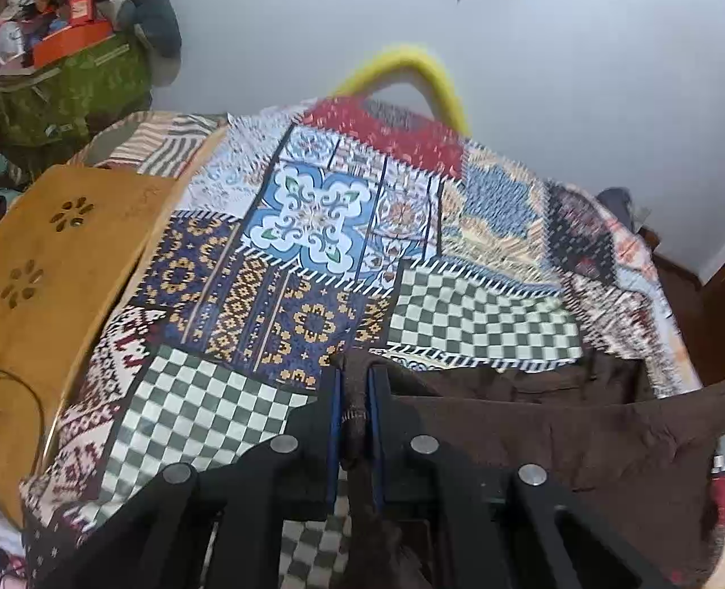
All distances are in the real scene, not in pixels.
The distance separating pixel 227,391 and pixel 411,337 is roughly 18 centimetres.
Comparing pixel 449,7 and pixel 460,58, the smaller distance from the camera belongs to pixel 449,7.
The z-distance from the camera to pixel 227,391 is 28 centimetres.
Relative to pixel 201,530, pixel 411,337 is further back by 27 centimetres.
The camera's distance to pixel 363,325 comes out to 34 centimetres.
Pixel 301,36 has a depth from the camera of 93 centimetres.
